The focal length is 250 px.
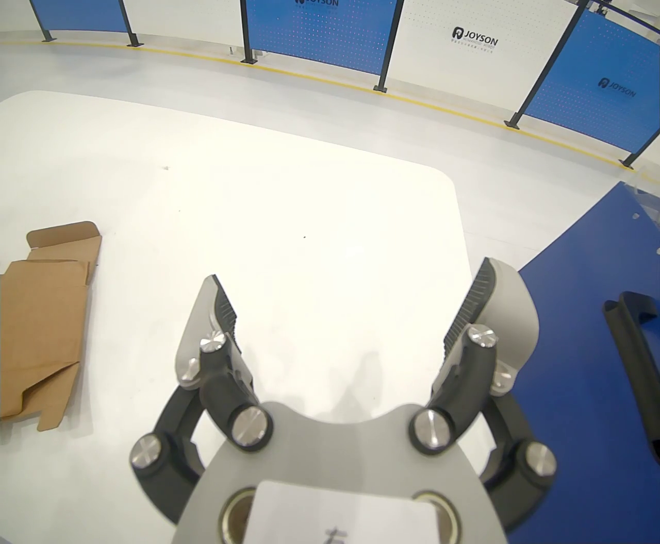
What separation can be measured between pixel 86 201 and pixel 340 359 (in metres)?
0.399

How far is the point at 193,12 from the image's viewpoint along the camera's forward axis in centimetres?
235.6

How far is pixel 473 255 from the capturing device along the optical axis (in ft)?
4.555

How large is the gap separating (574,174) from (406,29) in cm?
202.9

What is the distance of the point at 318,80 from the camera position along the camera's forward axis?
2604mm

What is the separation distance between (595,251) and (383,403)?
0.282 metres

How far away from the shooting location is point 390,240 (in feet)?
1.143

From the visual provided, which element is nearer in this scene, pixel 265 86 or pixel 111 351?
pixel 111 351

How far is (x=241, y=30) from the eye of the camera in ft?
7.994

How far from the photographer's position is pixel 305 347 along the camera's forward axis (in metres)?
0.242

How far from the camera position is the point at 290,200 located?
36.7 cm

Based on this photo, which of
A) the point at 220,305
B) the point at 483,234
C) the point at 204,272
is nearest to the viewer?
the point at 220,305

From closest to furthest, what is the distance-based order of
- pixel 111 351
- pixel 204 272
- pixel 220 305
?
pixel 220 305, pixel 111 351, pixel 204 272

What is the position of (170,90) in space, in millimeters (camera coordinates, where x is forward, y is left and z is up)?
(2044, 1537, 1547)

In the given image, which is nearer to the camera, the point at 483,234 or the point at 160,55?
the point at 483,234

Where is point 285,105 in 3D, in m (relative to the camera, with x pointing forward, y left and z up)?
(2.147, 0.495, 1.410)

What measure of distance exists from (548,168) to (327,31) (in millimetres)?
2462

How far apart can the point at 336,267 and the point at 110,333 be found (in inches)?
9.52

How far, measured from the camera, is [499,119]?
2562 millimetres

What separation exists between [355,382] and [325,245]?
0.548ft

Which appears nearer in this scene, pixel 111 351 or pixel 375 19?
pixel 111 351

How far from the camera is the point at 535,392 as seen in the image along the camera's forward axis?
0.250 metres

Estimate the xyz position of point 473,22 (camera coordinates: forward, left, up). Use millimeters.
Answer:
(2010, -1126, 2096)
